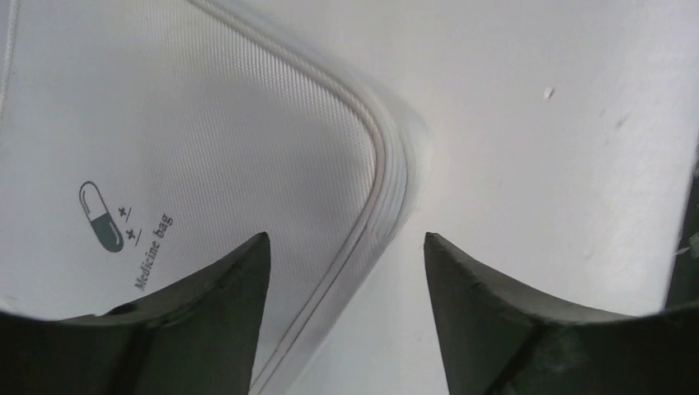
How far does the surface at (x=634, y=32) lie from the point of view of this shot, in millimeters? Approx. 178mm
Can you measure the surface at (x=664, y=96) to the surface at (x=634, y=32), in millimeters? Approx. 36mm
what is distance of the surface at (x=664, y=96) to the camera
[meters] Approx. 0.179m
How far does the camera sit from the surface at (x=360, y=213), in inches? Approx. 6.3in
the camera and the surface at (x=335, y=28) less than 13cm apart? No
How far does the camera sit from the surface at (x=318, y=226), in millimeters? Approx. 166mm
